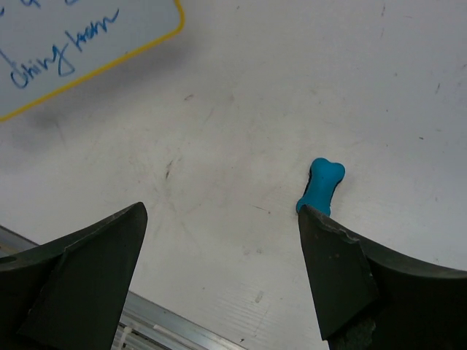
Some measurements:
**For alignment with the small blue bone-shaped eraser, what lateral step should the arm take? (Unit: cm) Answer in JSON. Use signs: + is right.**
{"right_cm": 11.2}

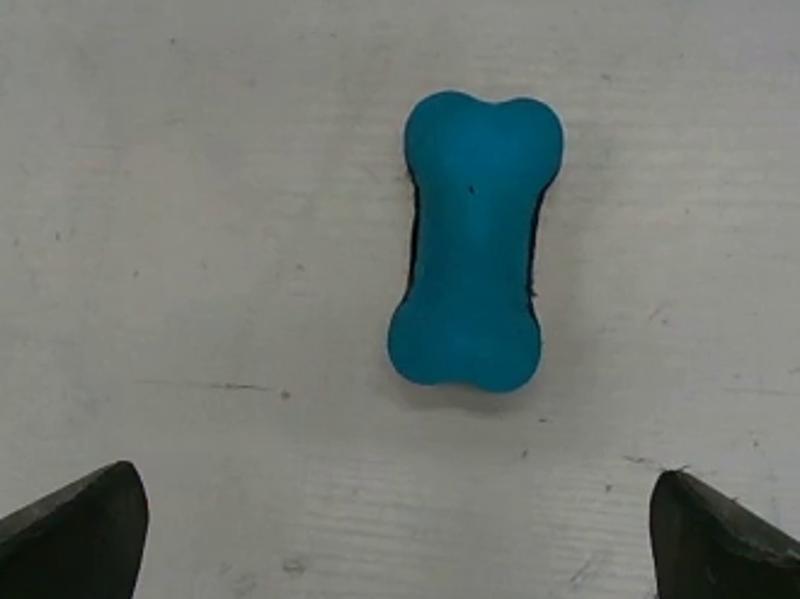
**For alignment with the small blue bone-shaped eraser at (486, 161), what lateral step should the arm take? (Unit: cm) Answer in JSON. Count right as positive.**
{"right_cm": 1.8}

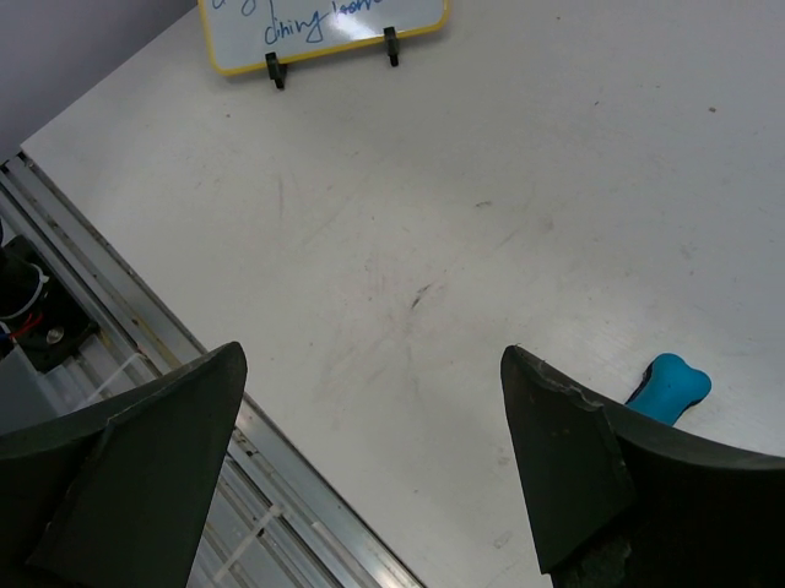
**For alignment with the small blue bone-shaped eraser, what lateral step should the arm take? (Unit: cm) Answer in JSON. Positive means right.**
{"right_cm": 20.1}

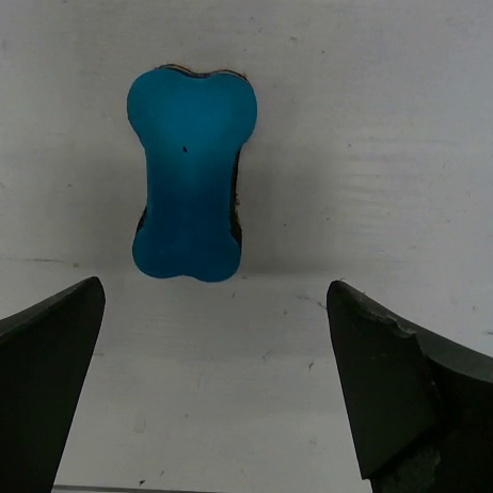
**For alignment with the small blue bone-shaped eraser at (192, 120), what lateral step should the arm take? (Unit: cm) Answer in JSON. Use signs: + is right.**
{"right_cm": -0.6}

